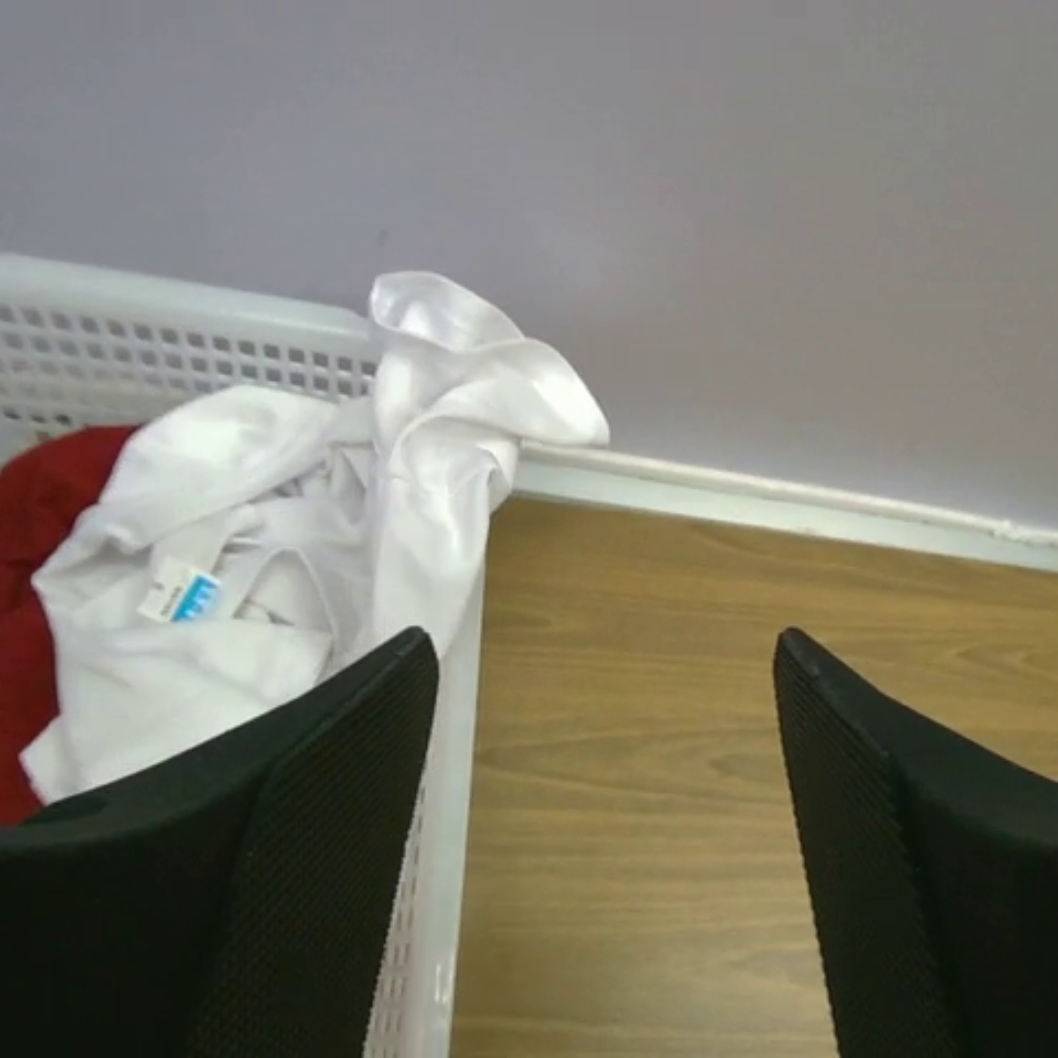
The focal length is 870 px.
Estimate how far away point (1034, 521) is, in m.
0.574
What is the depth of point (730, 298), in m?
0.399
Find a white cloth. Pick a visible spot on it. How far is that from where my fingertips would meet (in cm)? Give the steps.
Where the fingertips would meet: at (599, 648), depth ≈ 14.9 cm
White cloth: at (333, 519), depth ≈ 36.7 cm
Forward = object depth - fingertip depth = 36.7 - 14.9 = 21.8 cm
Right of the fingertips ≈ -12.2 cm
Down from the fingertips ≈ -2.7 cm
Distance = √(forward² + right² + down²) = √(21.8² + (-12.2)² + (-2.7)²) = 25.1 cm
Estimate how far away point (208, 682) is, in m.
0.307
